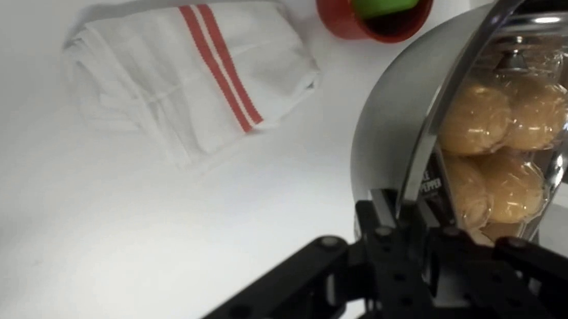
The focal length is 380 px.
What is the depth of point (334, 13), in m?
0.348
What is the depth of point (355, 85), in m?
0.414
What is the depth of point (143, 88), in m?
0.318
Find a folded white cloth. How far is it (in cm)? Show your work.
Position in the image: (169, 83)
Endpoints: (71, 96), (315, 60)
Apparent size = √((315 − 71)² + (96 − 60)²) = 247 px
True size ≈ 20.7 cm
Depth = focal length × true size ÷ apparent size = 380 × 20.7 ÷ 247 = 31.8 cm
